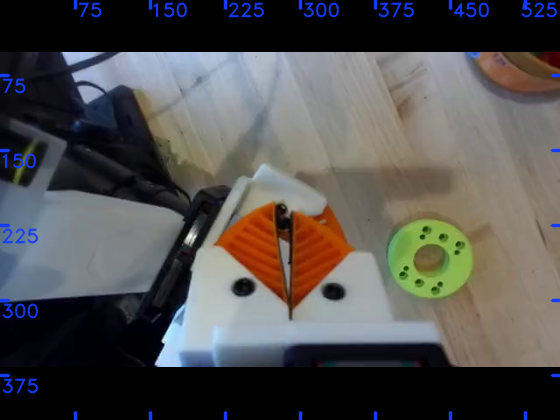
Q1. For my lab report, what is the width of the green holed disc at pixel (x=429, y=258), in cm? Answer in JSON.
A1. {"estimate_cm": 8.8}

